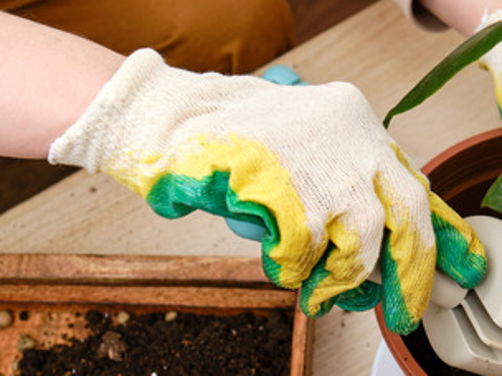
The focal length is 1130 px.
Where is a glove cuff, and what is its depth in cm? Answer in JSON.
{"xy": [129, 112], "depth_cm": 56.4}
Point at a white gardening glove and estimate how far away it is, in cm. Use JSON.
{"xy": [281, 182], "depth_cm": 53.1}
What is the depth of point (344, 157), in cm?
55.9
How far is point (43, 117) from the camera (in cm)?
58.9
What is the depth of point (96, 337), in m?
0.688
